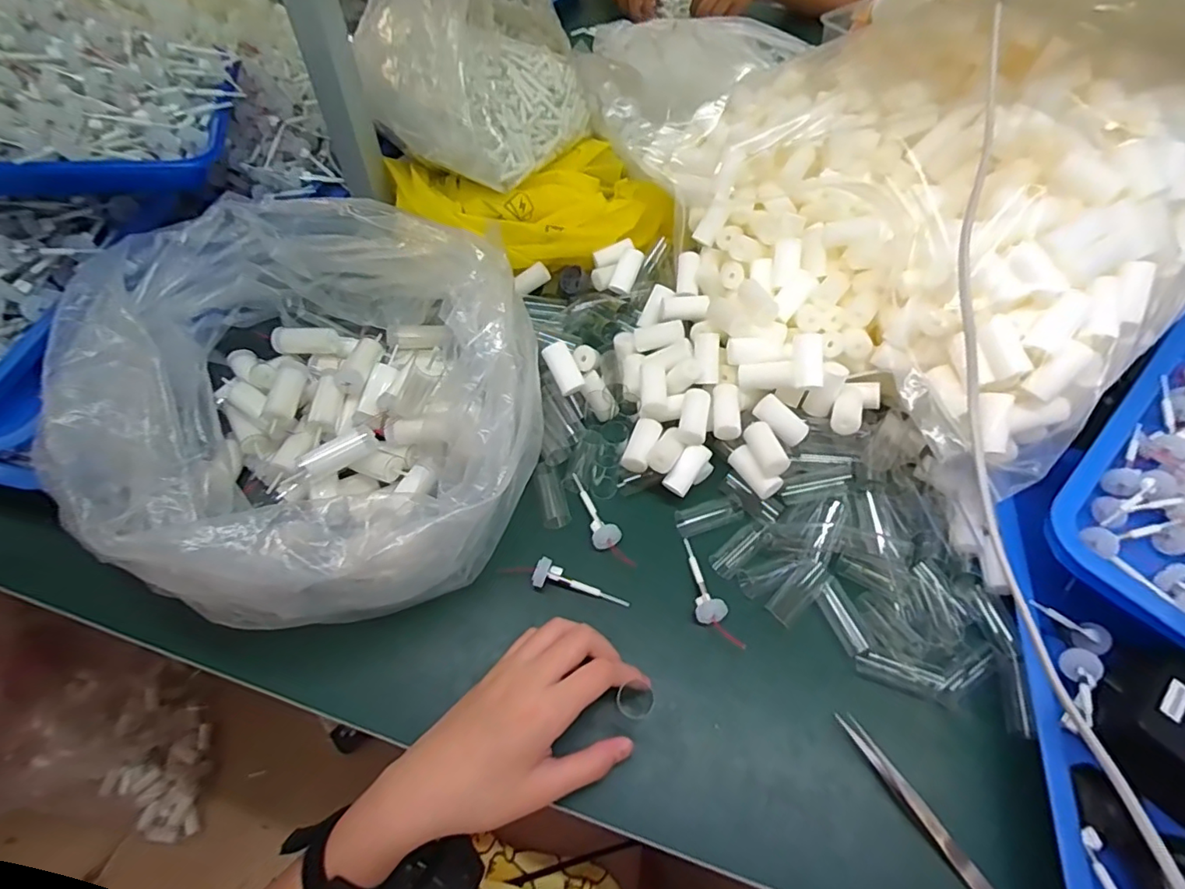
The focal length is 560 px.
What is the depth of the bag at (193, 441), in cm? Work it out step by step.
Edge pixels: (38, 422), (542, 418)
Real span ≈ 36.0 cm
Apparent span = √((542 - 38)² + (422 - 418)²) = 504 px
Depth = focal length × real span / apparent span = 560 × 36.0 / 504 = 40.0 cm
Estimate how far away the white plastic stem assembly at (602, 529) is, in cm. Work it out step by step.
Edge pixels: (573, 474), (633, 566)
Real span ≈ 8.2 cm
Apparent span = √((633 - 573)² + (566 - 474)²) = 110 px
Depth = focal length × real span / apparent span = 560 × 8.2 / 110 = 41.7 cm
